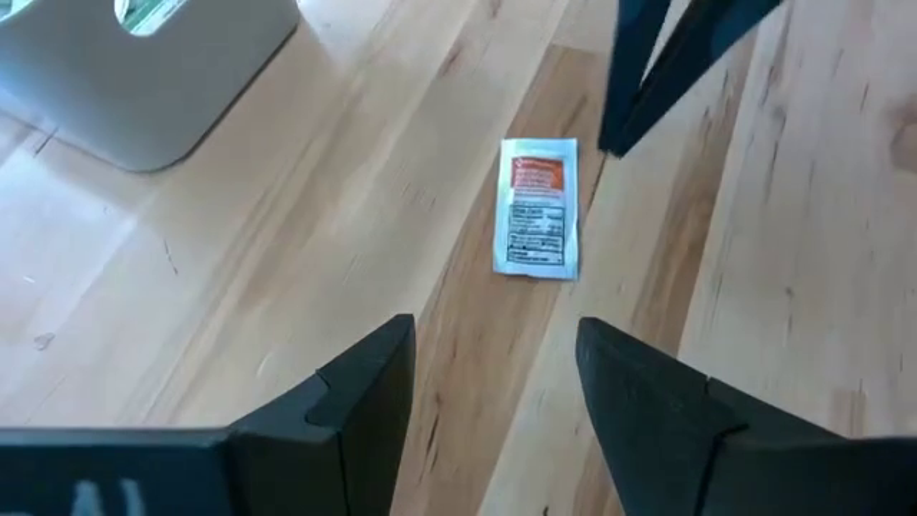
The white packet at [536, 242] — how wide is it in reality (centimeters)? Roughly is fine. 3 cm
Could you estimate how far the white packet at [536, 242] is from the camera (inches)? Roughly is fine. 7 in
